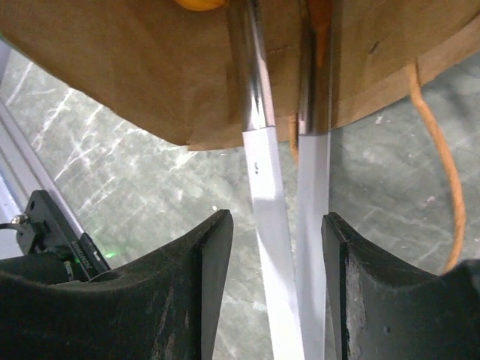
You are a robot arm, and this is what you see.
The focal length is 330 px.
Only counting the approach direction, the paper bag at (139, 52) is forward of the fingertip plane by 7.1 cm.
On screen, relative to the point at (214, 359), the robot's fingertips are higher.
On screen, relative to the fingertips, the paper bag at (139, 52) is higher.
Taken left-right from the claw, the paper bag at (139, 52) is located 7.0 cm left.
